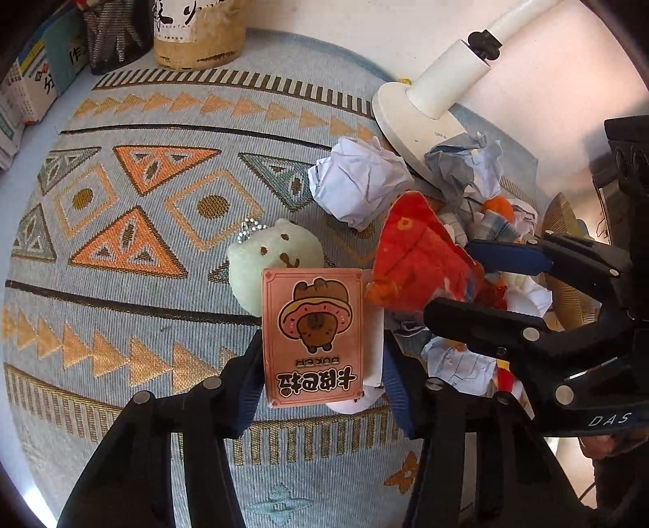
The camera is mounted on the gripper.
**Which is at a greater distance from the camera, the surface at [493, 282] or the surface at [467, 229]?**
surface at [467, 229]

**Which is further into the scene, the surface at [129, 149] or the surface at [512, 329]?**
surface at [129, 149]

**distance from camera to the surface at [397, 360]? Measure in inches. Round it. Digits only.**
4

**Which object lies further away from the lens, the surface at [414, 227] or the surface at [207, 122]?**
surface at [207, 122]

